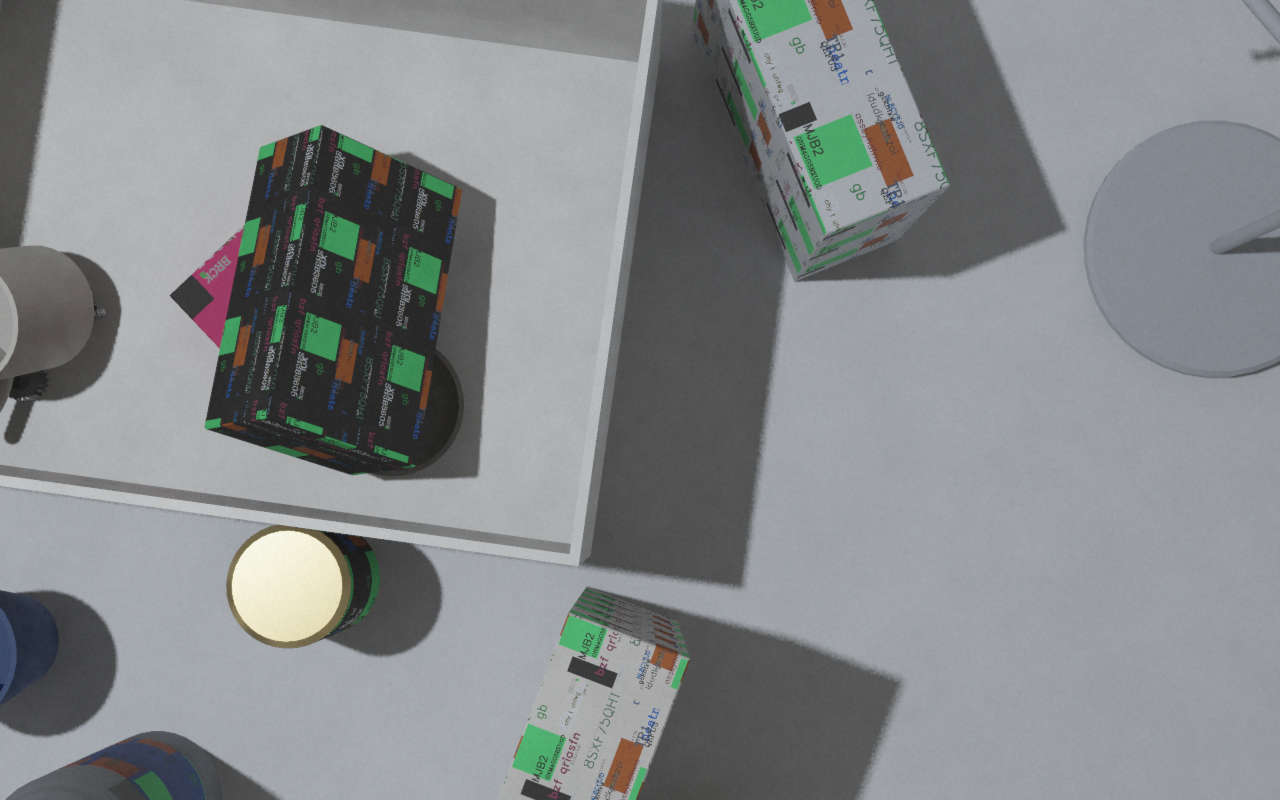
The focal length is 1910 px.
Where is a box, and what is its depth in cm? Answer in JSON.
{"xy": [335, 305], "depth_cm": 102.1}
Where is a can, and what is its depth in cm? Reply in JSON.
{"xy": [301, 584], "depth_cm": 100.9}
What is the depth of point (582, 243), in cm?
113.9
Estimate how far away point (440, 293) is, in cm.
107.2
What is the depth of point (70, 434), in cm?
113.2
